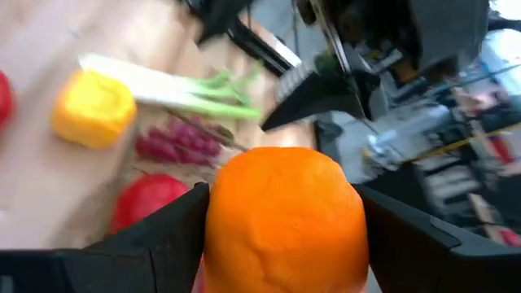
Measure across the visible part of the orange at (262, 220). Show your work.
Physical size: about 5.1 cm
Endpoints: (207, 220), (364, 220)
Apparent size = 364 - 207 = 157 px
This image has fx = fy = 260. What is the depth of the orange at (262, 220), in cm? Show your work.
Distance from the camera = focal length * physical size / apparent size = 260 * 5.1 / 157 = 8.4 cm
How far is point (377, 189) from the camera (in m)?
2.454
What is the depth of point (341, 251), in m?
0.078
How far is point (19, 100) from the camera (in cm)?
27.5
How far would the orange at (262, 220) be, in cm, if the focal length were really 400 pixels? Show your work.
Distance from the camera = focal length * physical size / apparent size = 400 * 5.1 / 157 = 13.0 cm
